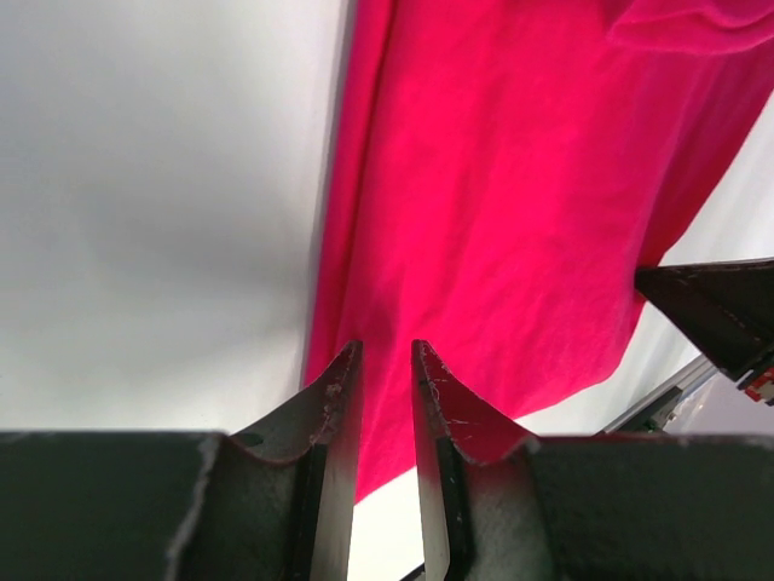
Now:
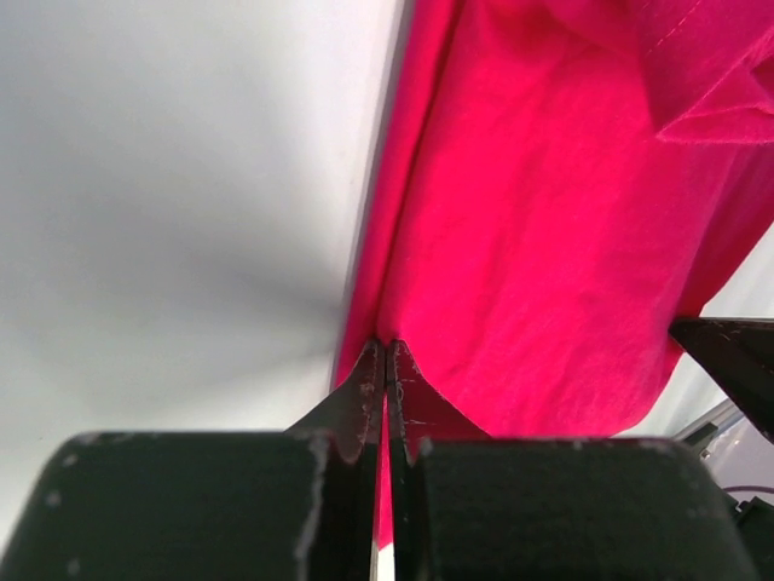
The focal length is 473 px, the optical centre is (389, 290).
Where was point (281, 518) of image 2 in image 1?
on the gripper
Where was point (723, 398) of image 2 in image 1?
[687, 362]
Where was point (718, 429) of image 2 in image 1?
[683, 392]
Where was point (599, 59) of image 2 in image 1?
out of view
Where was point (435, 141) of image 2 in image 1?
[399, 64]
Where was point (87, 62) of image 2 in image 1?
out of view
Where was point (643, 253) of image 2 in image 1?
[605, 200]
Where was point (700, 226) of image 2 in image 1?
[658, 175]
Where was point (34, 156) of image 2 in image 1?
out of view
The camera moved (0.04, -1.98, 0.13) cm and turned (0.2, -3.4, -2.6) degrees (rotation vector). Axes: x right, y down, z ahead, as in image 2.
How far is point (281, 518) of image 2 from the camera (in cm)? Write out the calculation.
Same point in image 1: it moves with the camera, so can't triangulate
Depth: about 3.1 cm
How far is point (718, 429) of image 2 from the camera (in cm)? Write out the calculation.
Same point in image 1: (683, 392)
Lens distortion: too large to triangulate
Depth: about 55.2 cm
